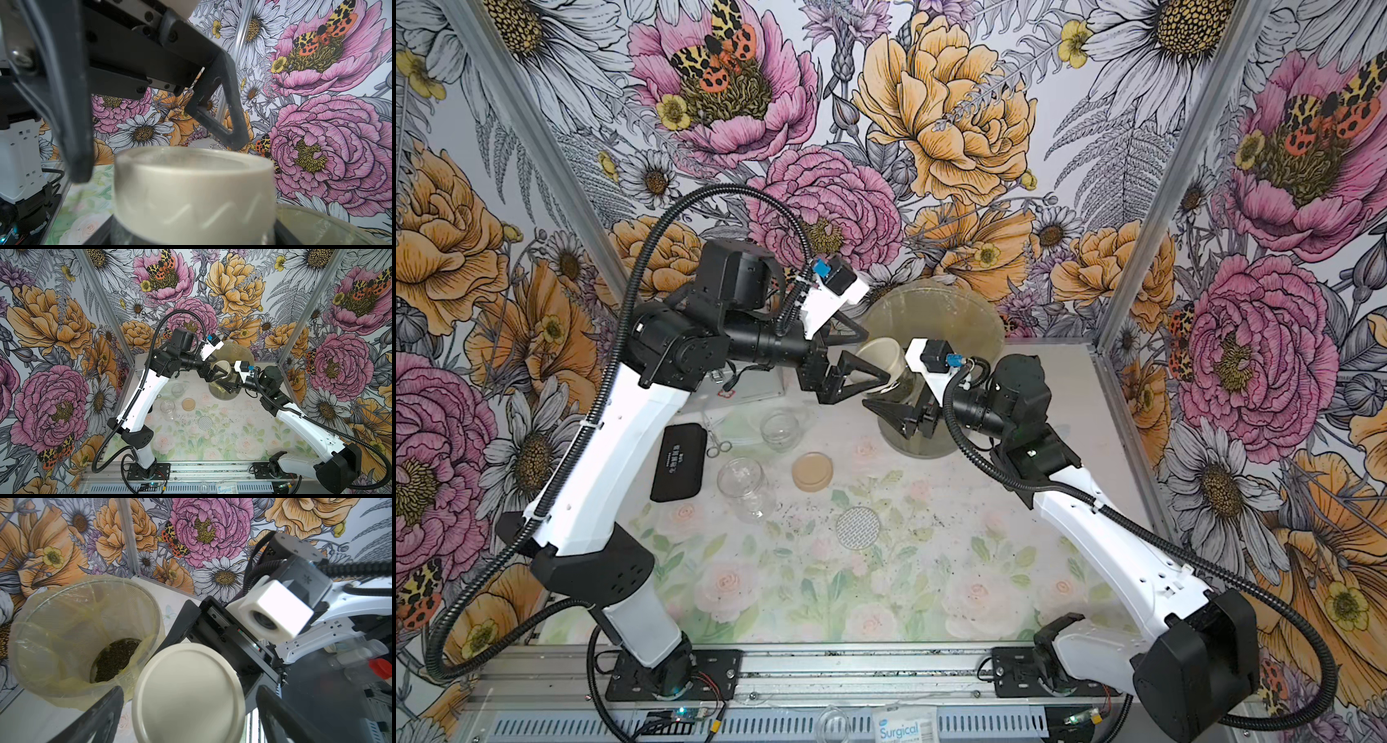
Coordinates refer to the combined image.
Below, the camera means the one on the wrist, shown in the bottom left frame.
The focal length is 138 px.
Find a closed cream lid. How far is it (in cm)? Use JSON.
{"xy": [188, 693], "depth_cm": 9.4}
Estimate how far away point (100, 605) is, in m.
0.390
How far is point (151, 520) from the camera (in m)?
0.623
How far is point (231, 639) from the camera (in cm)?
14.1
